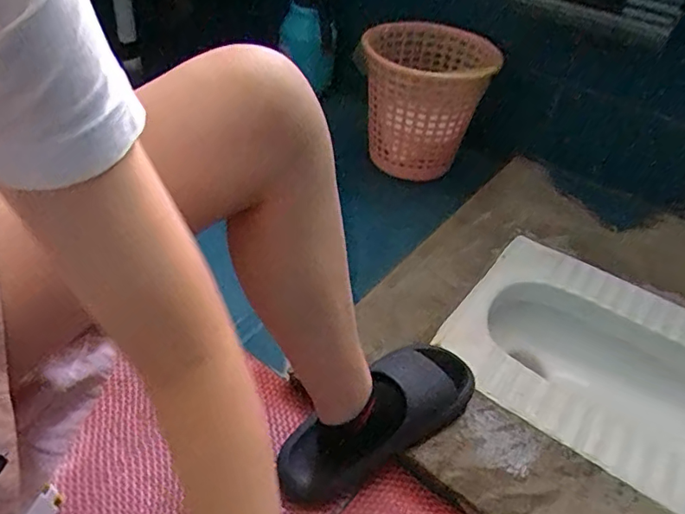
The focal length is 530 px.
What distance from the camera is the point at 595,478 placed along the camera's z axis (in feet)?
2.096

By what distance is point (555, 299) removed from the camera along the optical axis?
92.3cm

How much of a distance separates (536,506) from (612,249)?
62.4 cm

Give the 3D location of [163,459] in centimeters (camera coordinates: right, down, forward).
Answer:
(-21.6, 24.3, 63.8)

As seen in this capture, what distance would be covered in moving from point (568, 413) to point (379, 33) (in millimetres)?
786

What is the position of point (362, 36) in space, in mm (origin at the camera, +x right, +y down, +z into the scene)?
(41, -444, 1069)

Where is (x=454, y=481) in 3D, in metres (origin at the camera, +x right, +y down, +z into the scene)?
(0.133, 0.266, 0.629)

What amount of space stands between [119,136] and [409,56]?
1.032 meters

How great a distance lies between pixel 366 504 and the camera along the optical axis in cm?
62.8

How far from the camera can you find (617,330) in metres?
0.881

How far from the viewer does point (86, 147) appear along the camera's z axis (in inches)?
9.07

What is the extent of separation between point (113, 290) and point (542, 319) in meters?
0.817

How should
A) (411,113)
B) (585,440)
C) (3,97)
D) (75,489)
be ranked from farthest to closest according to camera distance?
(411,113) → (585,440) → (75,489) → (3,97)

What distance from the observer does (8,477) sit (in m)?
0.389

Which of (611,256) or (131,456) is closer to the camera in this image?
(131,456)

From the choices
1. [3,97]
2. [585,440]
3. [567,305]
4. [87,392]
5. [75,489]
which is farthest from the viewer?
[567,305]

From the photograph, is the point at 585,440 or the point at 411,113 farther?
the point at 411,113

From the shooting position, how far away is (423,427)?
2.180 feet

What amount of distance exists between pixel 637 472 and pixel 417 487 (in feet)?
0.892

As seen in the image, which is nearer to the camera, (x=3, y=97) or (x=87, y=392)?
(x=3, y=97)

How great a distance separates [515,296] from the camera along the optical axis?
3.093 feet

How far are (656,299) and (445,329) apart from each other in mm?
391

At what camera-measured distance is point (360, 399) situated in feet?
1.833
